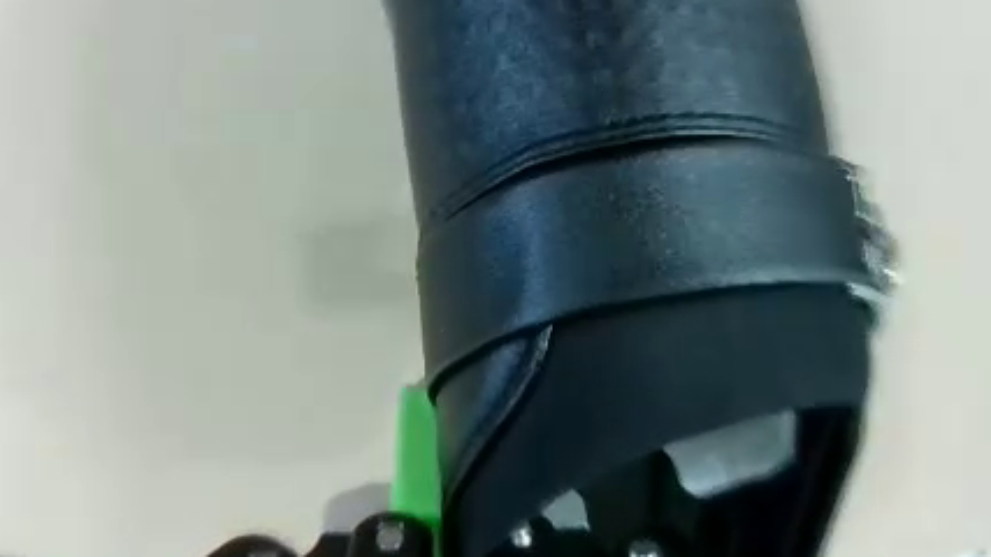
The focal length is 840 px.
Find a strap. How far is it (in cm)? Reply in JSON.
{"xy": [713, 216], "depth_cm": 9.6}
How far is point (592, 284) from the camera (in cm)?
9.6
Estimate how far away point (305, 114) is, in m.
0.254
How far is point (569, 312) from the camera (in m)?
0.097
